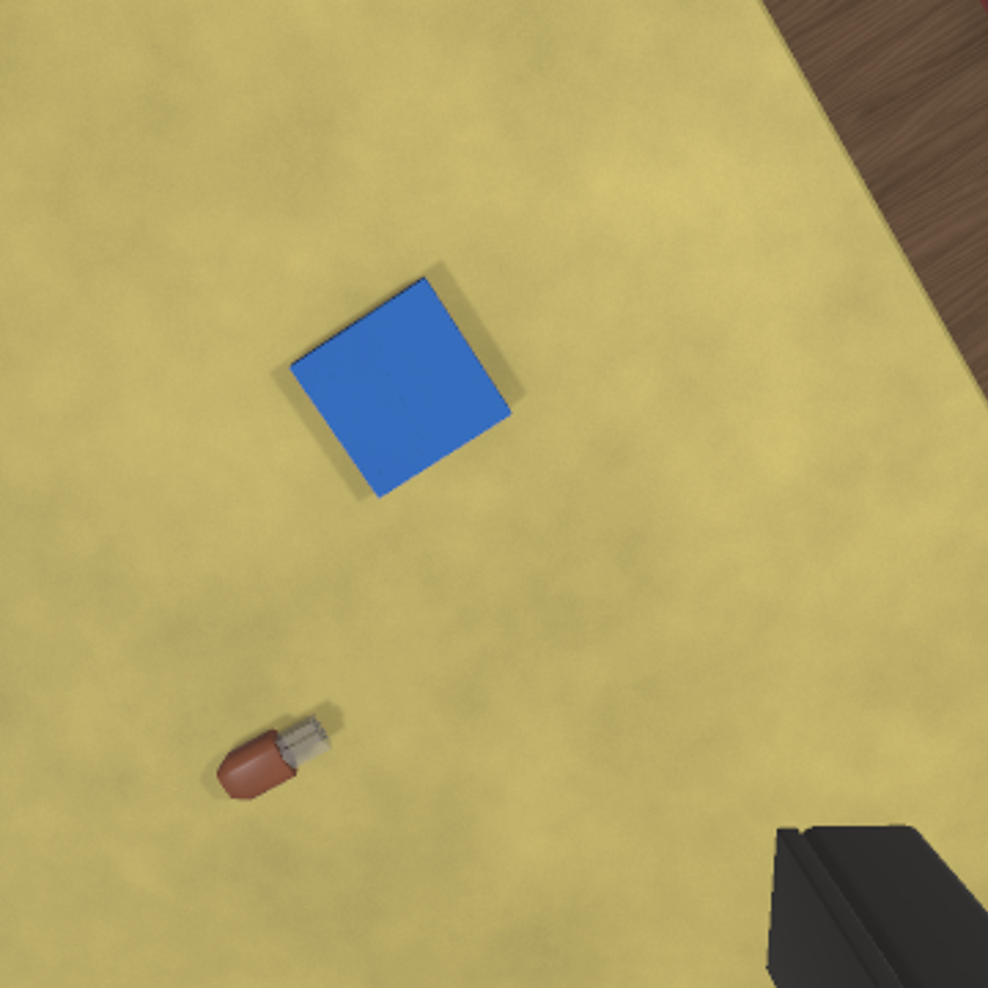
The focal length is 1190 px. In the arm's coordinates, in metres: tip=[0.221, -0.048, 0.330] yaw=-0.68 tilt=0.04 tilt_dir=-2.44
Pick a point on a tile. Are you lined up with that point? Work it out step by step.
Tile: at (402, 388)
Spot straight below the gripper: (372, 392)
Offset right in the image ≈ 0.009 m
Offset up in the image ≈ 0.001 m
Image right, in the arm's axes = (cos(yaw), sin(yaw)) = (cos(-0.68), sin(-0.68)) = (0.778, -0.629)
Image up, in the arm's axes = (-sin(yaw), cos(yaw)) = (0.629, 0.778)
Move = offset right × image right + offset up × image up = 0.009 × (0.778, -0.629) + 0.001 × (0.629, 0.778) = (0.008, -0.005) m
New position = tip + move = (0.221, -0.048) + (0.008, -0.005) = (0.229, -0.053) m
Distance to move = √(0.008² + (-0.005)²) = 0.009 m
Lined up (within 0.02 m)? 0.009 < 0.02, so yes
